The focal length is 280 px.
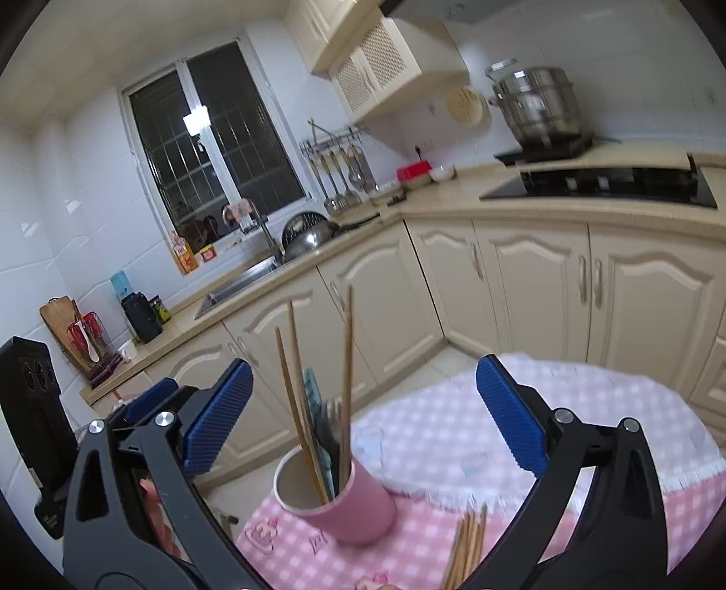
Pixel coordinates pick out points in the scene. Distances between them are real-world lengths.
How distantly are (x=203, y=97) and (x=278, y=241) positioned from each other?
1.079 metres

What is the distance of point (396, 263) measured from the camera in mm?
1230

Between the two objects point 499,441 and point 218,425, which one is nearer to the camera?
point 218,425

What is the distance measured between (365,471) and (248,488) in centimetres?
128.1

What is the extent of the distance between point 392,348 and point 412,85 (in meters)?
1.261

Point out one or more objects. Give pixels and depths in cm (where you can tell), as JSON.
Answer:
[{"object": "cup", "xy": [345, 504], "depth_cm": 16.4}, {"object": "loose chopsticks", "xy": [468, 545]}]

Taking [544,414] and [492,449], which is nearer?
[544,414]

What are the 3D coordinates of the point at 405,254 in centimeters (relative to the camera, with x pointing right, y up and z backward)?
(17.8, 11.2, -123.8)

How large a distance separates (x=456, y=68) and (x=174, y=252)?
1.740m

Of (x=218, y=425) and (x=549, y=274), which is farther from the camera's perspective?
(x=549, y=274)

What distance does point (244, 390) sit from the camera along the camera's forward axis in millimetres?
101

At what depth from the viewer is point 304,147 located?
1501 millimetres

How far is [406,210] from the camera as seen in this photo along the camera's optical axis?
115.7 cm

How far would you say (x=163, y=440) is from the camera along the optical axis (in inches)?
2.05

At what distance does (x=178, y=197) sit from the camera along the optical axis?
132.7 cm

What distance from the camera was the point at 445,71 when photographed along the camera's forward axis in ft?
3.137

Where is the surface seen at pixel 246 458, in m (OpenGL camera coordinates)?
(-0.579, -0.869, -1.070)

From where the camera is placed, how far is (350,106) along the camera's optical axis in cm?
148.7
